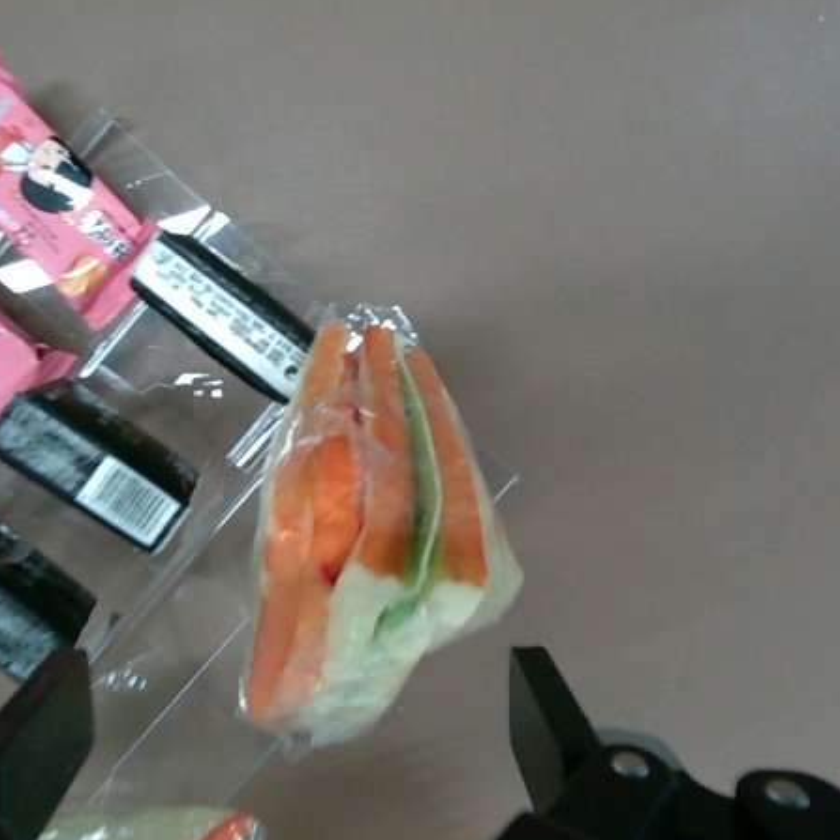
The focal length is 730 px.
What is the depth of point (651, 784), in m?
0.09
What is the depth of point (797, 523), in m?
0.45
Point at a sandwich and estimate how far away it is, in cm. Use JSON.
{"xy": [376, 521], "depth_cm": 16.6}
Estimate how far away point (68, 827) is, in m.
0.29
